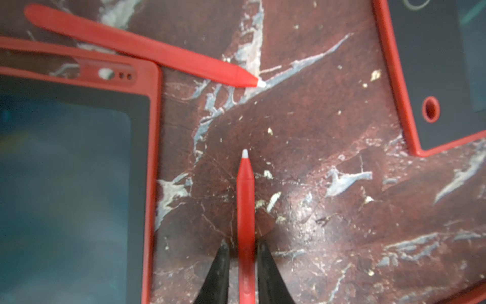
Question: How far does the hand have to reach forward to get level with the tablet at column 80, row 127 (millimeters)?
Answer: Roughly 20 millimeters

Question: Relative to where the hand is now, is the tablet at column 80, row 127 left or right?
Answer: Left

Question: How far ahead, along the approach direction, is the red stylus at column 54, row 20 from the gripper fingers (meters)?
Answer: Roughly 0.035 meters

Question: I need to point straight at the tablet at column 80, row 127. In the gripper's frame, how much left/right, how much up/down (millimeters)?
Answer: 82 millimeters left / 59 millimeters up

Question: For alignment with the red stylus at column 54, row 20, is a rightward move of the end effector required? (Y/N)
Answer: N

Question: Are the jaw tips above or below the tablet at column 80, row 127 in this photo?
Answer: Below

